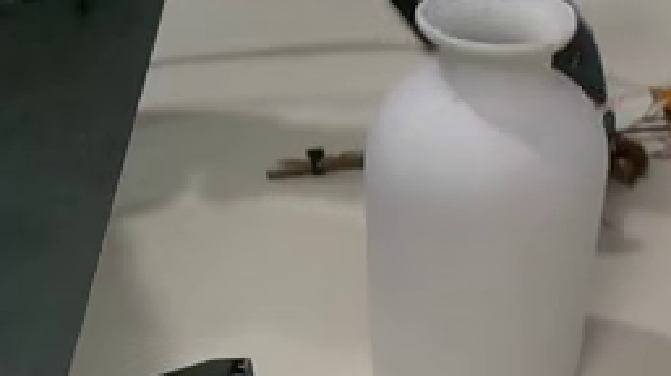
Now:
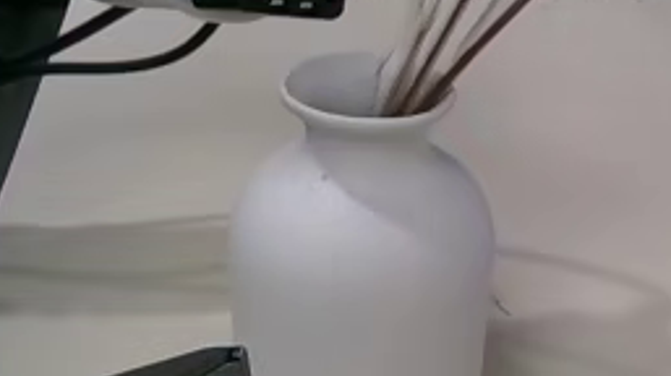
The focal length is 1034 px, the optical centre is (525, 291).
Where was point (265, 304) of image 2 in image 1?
[395, 214]
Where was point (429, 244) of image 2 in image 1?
[548, 160]
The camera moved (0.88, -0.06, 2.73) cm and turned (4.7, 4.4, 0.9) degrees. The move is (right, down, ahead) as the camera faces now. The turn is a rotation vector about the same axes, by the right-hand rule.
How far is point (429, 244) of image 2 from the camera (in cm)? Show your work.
In image 1: (548, 160)
Lens distortion: small
With the camera's turn undone = (548, 160) rotated by (-4.7, -4.4, -0.9) degrees = (467, 246)
Shift in x = 467 - 429 = 38 px
Pixels from centre = 467 - 525 = -58 px
Depth = (focal length * move right - pixels from centre * move ahead) / shift = (1034 * 0.88 - (-58) * 2.73) / 38 = (909.92 - (-158.34)) / 38 = 1068.26 / 38 = 28.1 cm
